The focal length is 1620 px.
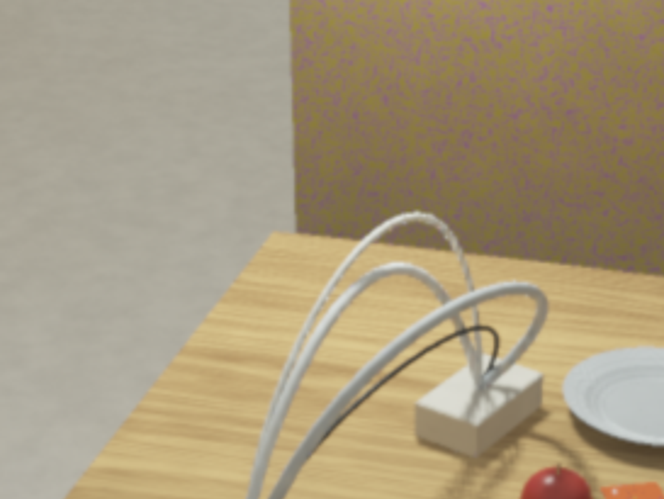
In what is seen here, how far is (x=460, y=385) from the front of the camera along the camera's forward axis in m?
1.509

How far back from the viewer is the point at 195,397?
1.572 meters

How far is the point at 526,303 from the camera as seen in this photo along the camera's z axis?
1.747 meters

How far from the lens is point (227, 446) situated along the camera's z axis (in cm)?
149.0

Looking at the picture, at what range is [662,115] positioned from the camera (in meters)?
1.850

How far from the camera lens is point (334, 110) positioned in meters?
1.967
